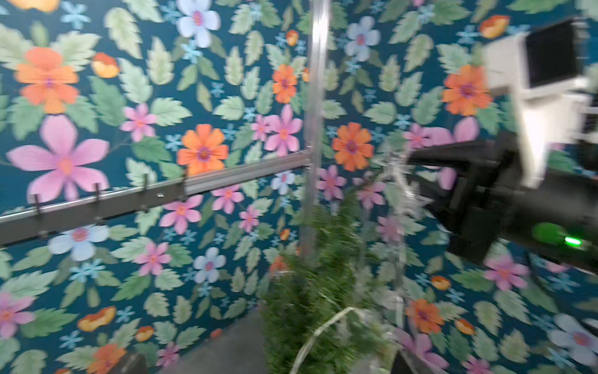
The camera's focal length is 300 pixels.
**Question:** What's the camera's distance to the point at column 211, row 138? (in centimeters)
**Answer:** 62.8

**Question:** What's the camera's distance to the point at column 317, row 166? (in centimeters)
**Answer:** 90.3

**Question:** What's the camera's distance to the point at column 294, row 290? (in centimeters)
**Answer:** 49.9

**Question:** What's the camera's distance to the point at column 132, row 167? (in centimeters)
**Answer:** 51.8

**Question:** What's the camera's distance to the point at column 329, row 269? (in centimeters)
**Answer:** 46.2

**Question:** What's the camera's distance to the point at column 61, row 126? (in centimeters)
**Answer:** 42.6

